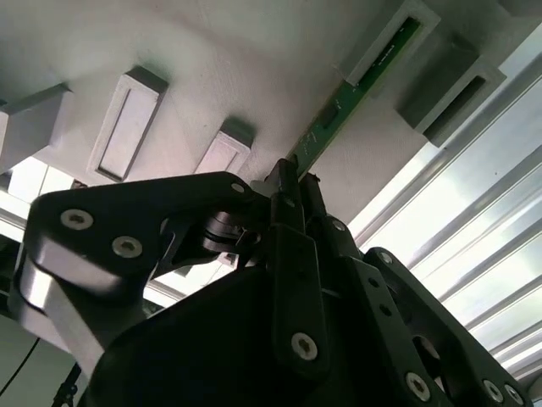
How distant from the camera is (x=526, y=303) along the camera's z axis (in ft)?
0.77

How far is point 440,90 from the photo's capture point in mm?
135

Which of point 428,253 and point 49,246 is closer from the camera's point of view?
point 49,246

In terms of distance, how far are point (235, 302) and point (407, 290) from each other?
0.06 metres

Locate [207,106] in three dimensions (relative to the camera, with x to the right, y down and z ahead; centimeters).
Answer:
(-3.0, -4.5, 16.0)

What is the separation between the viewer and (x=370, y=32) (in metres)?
0.13

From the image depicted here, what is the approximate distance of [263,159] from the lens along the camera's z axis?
174mm

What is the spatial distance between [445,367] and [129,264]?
86 mm

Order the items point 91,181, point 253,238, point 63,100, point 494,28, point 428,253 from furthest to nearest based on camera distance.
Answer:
1. point 428,253
2. point 91,181
3. point 63,100
4. point 494,28
5. point 253,238

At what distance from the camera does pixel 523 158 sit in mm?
177

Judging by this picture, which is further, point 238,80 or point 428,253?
point 428,253

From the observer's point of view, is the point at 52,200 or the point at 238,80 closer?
the point at 52,200

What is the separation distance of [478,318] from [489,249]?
0.215ft

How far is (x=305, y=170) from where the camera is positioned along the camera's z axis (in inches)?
5.80

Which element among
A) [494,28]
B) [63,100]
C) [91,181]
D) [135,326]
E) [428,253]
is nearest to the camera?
[135,326]

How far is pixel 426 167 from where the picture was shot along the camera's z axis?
18.2cm

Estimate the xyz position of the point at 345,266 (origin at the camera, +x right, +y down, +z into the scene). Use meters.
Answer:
(0.022, 0.019, 0.100)

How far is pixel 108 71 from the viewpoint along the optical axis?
0.15 meters

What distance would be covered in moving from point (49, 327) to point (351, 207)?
149mm

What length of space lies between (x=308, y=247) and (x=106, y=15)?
0.13m

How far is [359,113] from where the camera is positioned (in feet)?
0.52

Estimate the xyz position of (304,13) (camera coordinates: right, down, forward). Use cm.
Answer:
(1.4, -7.8, 13.9)

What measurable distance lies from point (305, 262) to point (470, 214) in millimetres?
152
